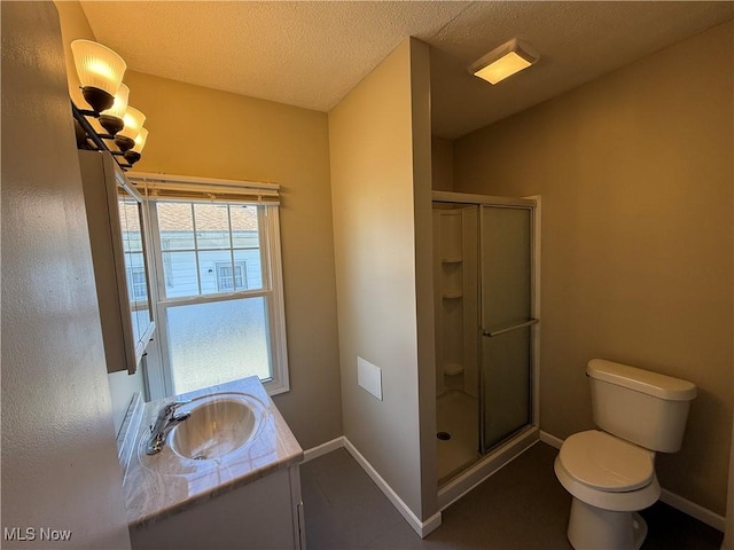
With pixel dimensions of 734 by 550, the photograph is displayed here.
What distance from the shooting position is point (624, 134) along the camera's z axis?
1.74 m

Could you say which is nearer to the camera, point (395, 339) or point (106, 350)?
point (106, 350)

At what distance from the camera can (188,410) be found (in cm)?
146

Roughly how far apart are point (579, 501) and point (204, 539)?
1705 mm

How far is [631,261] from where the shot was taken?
5.78 ft

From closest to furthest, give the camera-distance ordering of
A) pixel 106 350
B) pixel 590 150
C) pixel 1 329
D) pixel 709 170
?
pixel 1 329 → pixel 106 350 → pixel 709 170 → pixel 590 150

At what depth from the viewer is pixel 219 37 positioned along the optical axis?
138 centimetres

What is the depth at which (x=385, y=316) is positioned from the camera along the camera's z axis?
1.77 metres

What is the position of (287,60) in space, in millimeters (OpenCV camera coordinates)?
(-420, -1134, 1562)

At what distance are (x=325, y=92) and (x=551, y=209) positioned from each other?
176 centimetres

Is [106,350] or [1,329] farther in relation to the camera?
[106,350]

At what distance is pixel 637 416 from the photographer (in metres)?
1.59

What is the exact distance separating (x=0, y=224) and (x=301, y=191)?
180 cm

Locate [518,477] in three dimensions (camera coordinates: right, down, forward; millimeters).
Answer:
(1013, 1350, 1975)

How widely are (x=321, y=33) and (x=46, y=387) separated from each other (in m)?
1.62

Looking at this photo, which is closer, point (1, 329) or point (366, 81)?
point (1, 329)

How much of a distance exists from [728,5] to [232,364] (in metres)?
3.12

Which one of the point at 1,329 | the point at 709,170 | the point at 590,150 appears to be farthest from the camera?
the point at 590,150

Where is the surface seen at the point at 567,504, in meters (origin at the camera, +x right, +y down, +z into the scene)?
(1.18, 1.35, 1.74)

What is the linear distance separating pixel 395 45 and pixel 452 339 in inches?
87.4

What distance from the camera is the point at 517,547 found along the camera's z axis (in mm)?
1524

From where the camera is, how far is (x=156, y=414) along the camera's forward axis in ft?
4.64

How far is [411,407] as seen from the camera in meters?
1.63
